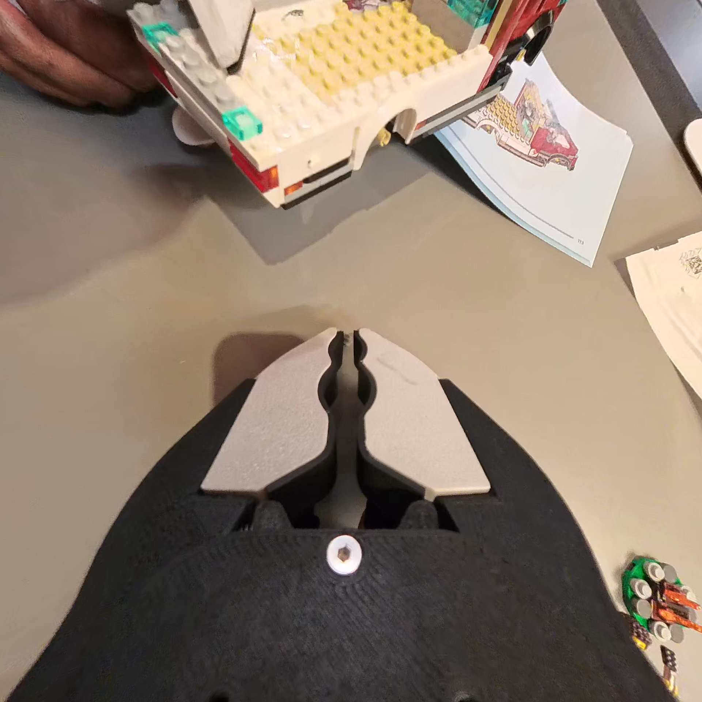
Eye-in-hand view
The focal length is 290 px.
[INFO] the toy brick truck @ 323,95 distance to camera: 10 centimeters
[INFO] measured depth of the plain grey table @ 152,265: 15 centimeters
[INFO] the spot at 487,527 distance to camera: 6 centimeters
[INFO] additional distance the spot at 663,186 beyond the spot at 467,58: 11 centimeters
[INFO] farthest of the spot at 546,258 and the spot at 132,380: the spot at 546,258
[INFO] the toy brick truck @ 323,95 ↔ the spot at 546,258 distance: 17 centimeters
